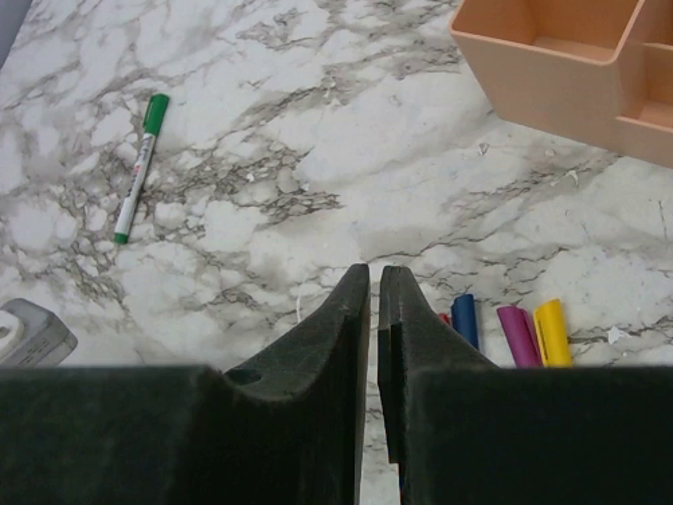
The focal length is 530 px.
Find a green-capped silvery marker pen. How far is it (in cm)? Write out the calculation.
Location: (159, 104)
Edges: (117, 241), (161, 95)
Apparent span = sqrt((161 - 117)^2 + (241 - 95)^2) = 152 px
Real span ≈ 13.8 cm
Depth = focal length * real span / apparent span = 530 * 13.8 / 152 = 48.1 cm
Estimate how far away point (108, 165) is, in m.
0.49
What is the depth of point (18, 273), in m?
0.50
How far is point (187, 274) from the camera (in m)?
0.40
